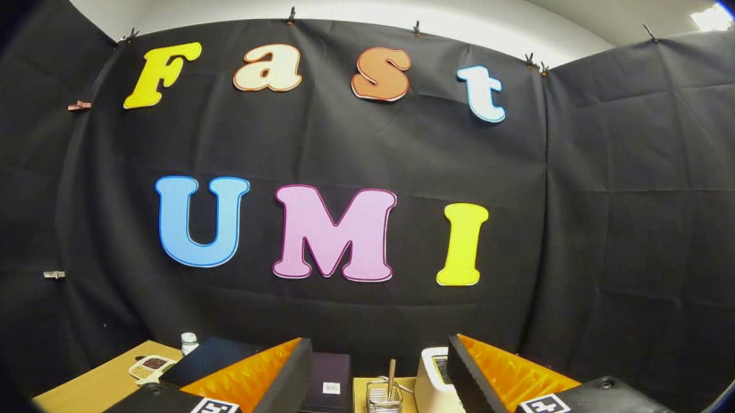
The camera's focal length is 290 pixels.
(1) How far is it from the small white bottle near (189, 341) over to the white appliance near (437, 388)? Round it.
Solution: 0.58m.
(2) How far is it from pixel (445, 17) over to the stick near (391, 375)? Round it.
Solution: 1.44m.
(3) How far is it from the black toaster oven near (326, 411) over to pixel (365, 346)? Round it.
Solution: 0.55m.
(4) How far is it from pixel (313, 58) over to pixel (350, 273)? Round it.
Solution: 0.80m.
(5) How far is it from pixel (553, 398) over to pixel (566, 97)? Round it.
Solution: 1.20m.
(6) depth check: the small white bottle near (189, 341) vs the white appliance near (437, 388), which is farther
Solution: The small white bottle.
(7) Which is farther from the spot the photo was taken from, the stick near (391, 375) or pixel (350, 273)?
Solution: Pixel (350, 273).
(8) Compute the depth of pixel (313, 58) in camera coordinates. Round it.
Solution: 0.85m.
